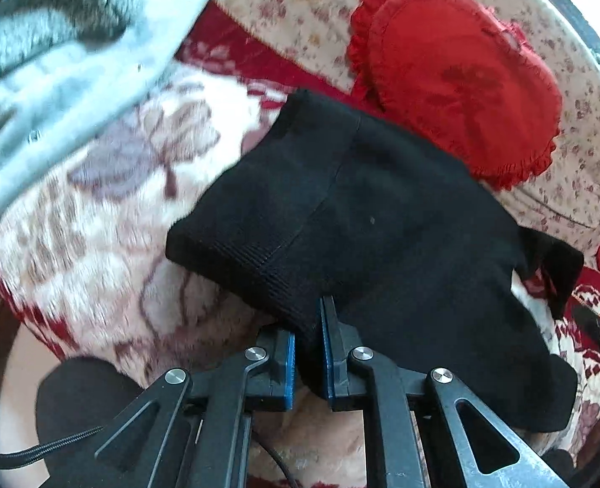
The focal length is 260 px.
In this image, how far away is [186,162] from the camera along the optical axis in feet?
0.517

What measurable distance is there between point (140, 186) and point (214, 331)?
10.4 centimetres

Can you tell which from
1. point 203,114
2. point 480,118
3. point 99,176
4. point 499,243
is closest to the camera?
point 99,176

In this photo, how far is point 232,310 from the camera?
5.18 inches

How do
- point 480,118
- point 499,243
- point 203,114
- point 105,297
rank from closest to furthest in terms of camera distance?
point 105,297 → point 203,114 → point 499,243 → point 480,118

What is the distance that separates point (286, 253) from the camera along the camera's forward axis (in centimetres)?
12.1

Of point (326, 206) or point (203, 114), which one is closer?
point (326, 206)

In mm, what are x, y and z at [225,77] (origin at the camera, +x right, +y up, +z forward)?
(-85, 185, 237)

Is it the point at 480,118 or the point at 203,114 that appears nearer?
the point at 203,114

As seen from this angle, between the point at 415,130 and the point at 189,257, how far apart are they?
392mm

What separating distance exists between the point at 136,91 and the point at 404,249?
0.269 m

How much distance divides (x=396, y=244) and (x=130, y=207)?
174 millimetres

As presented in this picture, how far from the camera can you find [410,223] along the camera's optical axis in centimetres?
17.4

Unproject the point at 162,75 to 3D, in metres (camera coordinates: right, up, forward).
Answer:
(-0.156, 0.188, 0.213)

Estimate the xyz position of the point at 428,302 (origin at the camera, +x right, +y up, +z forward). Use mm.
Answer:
(86, -40, 154)

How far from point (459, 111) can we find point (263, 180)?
0.349m

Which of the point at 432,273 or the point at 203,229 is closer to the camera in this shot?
the point at 203,229

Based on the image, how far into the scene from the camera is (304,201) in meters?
0.145

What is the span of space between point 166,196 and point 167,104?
0.380 ft

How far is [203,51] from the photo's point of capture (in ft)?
0.817

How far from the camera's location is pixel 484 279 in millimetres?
182

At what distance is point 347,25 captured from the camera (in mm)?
335

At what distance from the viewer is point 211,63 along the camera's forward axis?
249 mm
